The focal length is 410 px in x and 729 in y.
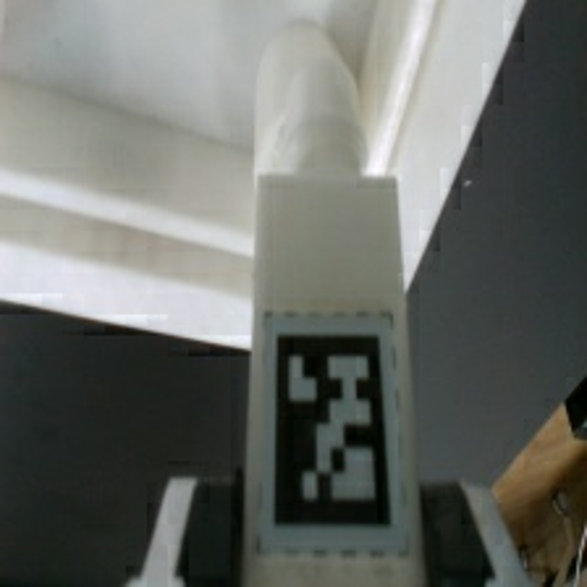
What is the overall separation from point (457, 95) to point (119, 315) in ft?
0.429

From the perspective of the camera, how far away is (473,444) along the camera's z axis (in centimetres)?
28.9

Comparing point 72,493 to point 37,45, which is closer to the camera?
point 37,45

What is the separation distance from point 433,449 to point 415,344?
8.0 cm

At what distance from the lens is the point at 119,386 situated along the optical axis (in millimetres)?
244

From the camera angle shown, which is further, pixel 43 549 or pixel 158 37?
pixel 43 549

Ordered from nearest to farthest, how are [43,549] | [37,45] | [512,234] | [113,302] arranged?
1. [37,45]
2. [113,302]
3. [512,234]
4. [43,549]

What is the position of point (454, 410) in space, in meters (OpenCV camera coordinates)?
(0.101, 0.044, 0.267)

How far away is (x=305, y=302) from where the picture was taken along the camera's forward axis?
3.18 inches

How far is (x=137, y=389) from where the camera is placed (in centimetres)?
24.6

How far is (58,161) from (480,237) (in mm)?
174

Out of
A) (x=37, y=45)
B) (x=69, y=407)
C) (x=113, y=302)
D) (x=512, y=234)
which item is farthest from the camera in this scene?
(x=69, y=407)

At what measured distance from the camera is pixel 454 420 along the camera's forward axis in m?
0.272

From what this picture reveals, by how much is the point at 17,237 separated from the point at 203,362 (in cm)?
10.4

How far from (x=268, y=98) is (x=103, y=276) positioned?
74 mm

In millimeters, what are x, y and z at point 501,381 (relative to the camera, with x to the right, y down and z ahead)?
(124, 31, 252)

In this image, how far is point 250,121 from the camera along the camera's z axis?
0.157m

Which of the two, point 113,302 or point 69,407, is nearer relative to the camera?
point 113,302

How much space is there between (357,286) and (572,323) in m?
0.202

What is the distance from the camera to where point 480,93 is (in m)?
0.122

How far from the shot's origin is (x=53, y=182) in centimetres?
13.2

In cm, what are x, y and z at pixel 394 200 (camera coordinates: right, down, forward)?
(2.0, -1.0, 8.6)

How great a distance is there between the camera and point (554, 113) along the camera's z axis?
16.4 cm
